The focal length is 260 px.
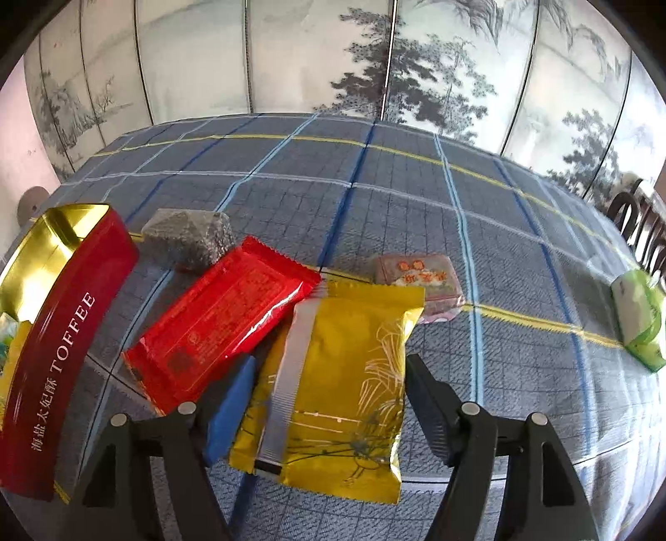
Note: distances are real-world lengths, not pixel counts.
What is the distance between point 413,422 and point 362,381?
0.04 m

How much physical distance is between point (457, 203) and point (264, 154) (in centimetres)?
21.8

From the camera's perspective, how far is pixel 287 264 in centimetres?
12.6

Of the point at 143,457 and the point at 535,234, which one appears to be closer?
the point at 143,457

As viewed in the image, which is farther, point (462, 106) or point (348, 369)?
point (462, 106)

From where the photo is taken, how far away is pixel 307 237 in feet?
0.58

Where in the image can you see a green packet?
(639,316)

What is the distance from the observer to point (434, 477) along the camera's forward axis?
0.09 metres

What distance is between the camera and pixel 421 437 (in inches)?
4.02

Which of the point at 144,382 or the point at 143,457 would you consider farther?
the point at 144,382

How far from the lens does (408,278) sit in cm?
13.0

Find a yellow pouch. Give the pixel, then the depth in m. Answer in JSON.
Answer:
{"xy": [333, 383], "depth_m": 0.099}

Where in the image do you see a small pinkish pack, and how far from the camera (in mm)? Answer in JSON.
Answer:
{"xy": [421, 279], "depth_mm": 130}

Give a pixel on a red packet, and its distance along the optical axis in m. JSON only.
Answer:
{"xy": [221, 321], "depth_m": 0.114}

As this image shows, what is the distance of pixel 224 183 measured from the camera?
22.2 centimetres

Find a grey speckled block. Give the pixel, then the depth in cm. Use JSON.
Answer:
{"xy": [187, 239], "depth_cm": 12.7}

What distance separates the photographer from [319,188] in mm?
217

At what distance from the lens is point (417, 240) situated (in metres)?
0.18

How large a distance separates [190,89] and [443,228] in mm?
1095

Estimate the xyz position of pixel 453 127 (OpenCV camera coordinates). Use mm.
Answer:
(438, -560, 690)

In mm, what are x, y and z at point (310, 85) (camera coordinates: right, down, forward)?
(-61, -688, 670)

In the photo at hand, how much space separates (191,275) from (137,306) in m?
0.04
